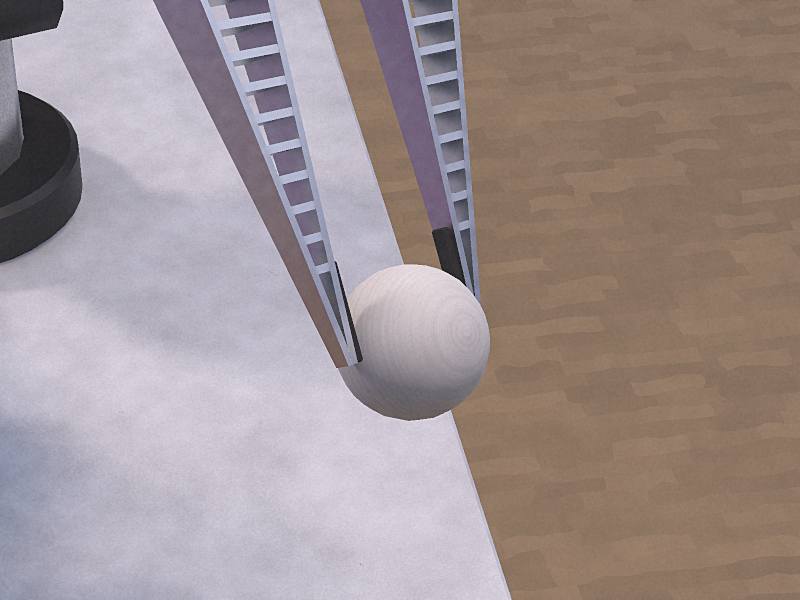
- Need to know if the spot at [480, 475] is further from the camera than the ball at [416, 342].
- Yes.
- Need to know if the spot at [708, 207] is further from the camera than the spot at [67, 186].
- Yes.
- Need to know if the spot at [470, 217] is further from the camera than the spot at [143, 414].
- No.
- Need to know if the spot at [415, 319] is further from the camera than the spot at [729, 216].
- No.
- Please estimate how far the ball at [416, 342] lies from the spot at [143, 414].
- About 47.0 centimeters.
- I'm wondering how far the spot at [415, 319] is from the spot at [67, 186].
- About 59.0 centimeters.
